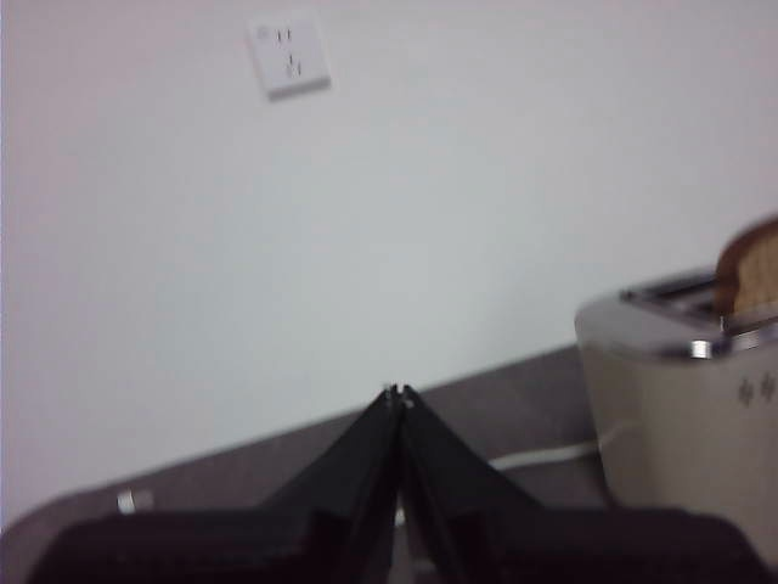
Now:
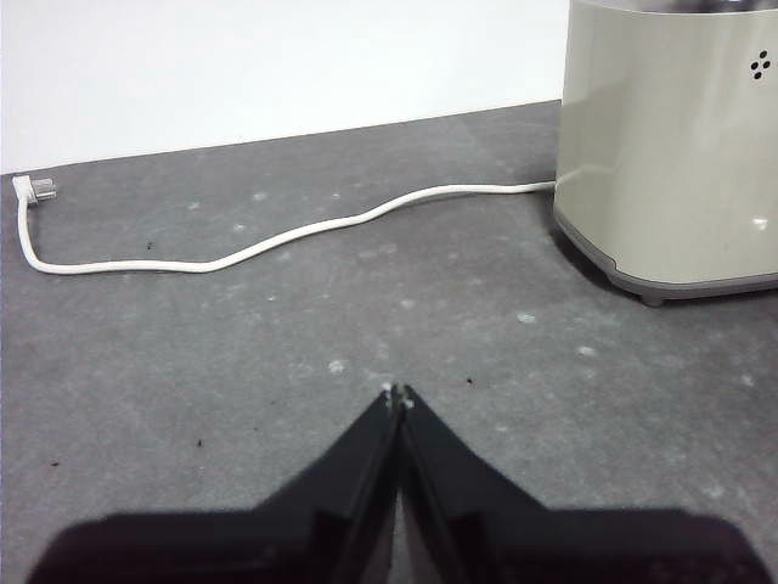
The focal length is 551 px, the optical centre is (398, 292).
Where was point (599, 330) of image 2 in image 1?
out of view
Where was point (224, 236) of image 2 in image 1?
hidden
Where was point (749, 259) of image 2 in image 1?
out of view
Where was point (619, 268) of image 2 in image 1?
hidden
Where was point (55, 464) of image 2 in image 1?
out of view
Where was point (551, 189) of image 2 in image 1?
[596, 452]
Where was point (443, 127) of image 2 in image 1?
[486, 383]
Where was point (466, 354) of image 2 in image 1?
out of view
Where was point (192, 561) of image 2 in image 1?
on the gripper
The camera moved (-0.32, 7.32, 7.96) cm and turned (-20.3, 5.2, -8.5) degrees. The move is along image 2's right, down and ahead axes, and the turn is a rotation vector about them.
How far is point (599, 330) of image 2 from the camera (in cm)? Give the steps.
Same point in image 1: out of view, so can't triangulate
Depth by eye ≈ 33.7 cm
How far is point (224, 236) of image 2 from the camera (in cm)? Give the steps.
Same point in image 1: hidden, so can't triangulate
Depth by eye ≈ 48.8 cm
